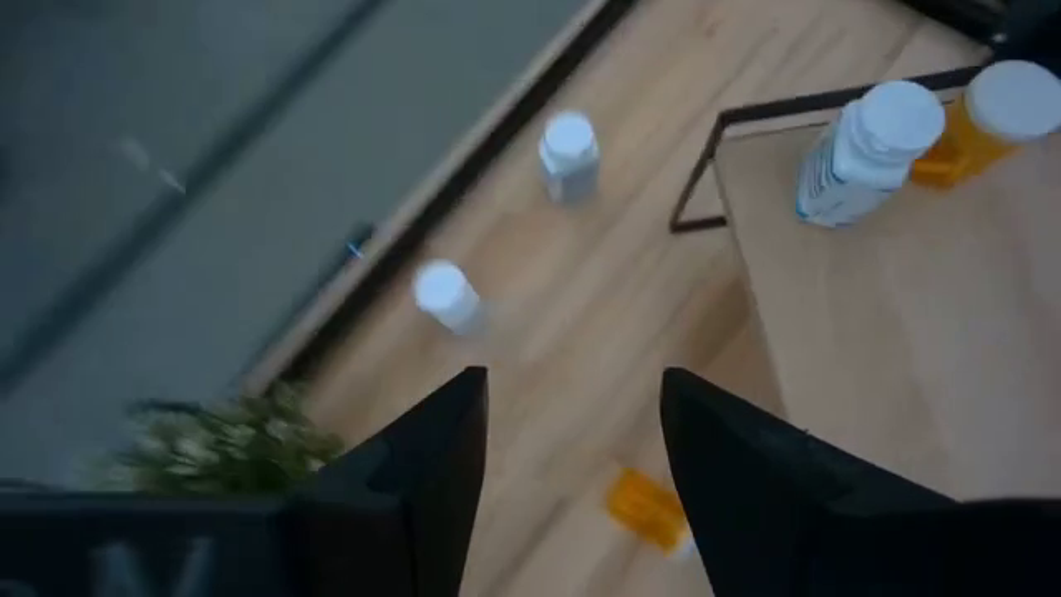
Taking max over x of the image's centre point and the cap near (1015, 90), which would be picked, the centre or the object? The object
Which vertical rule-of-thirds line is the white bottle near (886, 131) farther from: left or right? Left
